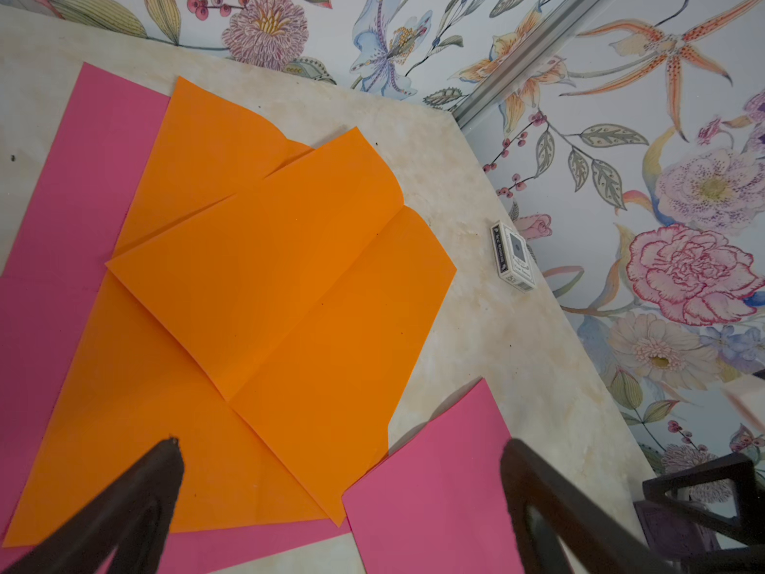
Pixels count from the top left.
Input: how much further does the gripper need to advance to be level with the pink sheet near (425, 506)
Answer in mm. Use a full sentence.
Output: The forward offset of the pink sheet near (425, 506) from the gripper's fingertips along the approach axis is 85 millimetres.
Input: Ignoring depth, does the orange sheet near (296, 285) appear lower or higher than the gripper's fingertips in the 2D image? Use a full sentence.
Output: In the 2D image, the orange sheet near (296, 285) appears higher than the gripper's fingertips.
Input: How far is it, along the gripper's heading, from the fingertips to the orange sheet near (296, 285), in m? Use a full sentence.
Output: The approach depth from the fingertips to the orange sheet near (296, 285) is about 0.168 metres.
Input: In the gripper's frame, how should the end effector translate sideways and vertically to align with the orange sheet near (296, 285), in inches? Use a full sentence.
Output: To line the gripper up with the orange sheet near (296, 285) in its own frame, it should move 1.5 inches to the left and 1.5 inches down.
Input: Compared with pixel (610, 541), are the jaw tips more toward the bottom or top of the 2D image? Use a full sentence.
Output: The jaw tips are nearer the top of the 2D image than pixel (610, 541).
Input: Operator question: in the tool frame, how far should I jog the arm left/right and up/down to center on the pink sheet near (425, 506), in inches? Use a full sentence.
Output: To line the gripper up with the pink sheet near (425, 506) in its own frame, it should move 2.5 inches to the right and 6.7 inches down.
